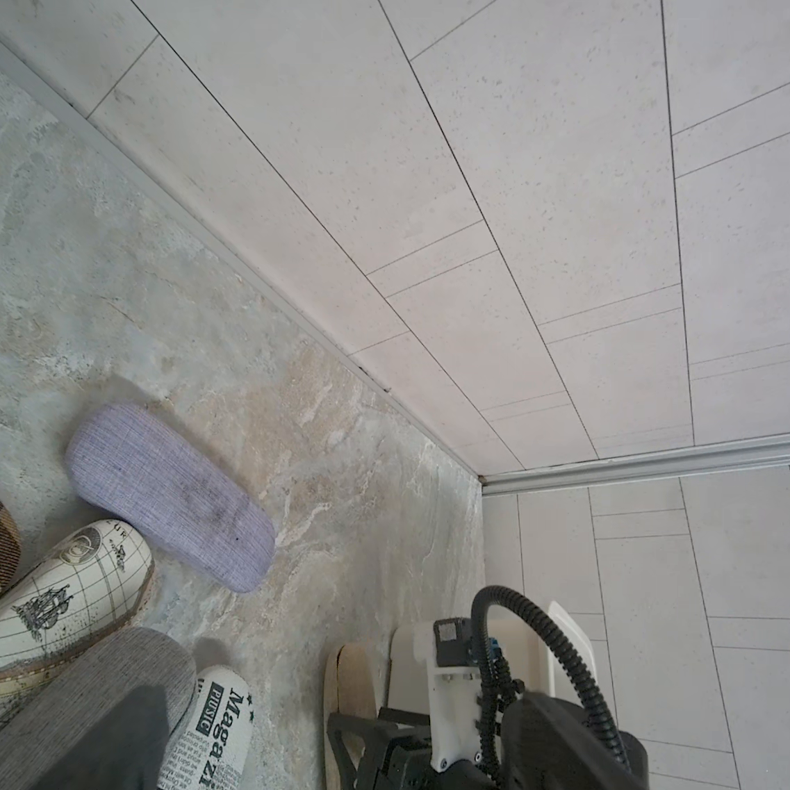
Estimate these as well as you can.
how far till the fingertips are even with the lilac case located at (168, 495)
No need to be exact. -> about 17 centimeters
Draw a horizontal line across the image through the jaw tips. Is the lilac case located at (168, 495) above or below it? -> above
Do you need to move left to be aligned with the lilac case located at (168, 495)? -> yes
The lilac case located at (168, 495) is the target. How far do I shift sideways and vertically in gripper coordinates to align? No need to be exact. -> 11 centimeters left / 7 centimeters down
